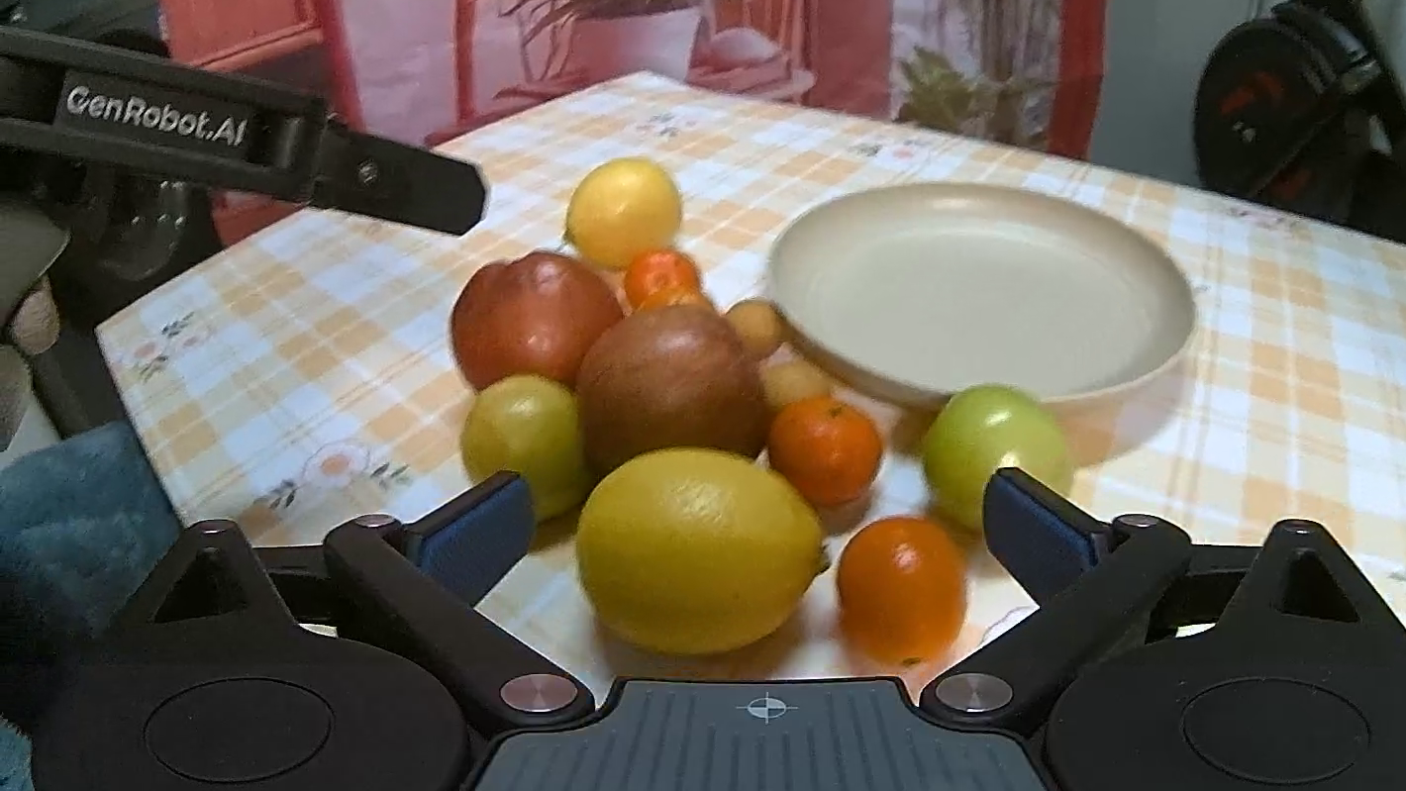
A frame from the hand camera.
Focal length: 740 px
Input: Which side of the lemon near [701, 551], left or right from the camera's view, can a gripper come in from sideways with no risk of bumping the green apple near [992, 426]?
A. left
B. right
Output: A. left
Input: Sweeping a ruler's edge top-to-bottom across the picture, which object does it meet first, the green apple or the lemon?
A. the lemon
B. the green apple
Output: B. the green apple
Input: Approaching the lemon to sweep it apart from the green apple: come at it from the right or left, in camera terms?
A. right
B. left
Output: A. right
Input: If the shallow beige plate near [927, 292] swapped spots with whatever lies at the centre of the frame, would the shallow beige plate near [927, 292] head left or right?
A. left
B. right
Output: A. left
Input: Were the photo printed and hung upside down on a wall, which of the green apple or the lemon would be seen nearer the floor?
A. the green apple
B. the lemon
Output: A. the green apple
